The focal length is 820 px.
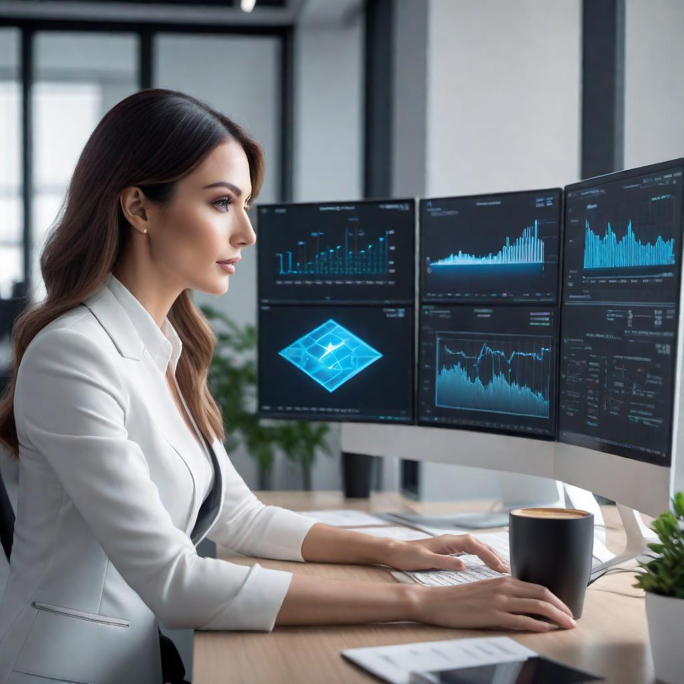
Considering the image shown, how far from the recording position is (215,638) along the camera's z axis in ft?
3.24

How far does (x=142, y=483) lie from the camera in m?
1.02

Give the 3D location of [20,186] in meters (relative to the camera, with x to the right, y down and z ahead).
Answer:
(-1.74, -0.85, 4.46)

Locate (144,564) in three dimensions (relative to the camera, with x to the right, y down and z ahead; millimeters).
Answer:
(-238, 269, 994)

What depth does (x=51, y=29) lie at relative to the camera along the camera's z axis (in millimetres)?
4469

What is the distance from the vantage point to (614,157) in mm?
2016

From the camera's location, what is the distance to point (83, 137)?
446cm

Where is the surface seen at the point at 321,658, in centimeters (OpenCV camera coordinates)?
(-2, 36, 93)

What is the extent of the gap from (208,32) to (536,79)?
2.38m

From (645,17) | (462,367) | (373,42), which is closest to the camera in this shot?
(462,367)

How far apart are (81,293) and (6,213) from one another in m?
3.58

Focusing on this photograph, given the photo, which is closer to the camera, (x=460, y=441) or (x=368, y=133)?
(x=460, y=441)

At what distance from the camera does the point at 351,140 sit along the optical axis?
4.47 metres

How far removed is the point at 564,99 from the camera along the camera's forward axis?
2.81 m

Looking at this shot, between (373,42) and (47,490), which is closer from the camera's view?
(47,490)

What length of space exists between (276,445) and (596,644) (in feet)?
11.0

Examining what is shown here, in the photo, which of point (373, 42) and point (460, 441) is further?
point (373, 42)

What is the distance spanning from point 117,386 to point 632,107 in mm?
1517

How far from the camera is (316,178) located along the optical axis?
176 inches

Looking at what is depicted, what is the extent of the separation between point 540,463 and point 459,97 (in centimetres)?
172

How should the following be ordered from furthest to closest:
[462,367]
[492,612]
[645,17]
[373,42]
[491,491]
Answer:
[373,42], [491,491], [645,17], [462,367], [492,612]

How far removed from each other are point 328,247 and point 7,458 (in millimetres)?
771

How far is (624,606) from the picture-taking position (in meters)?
1.13
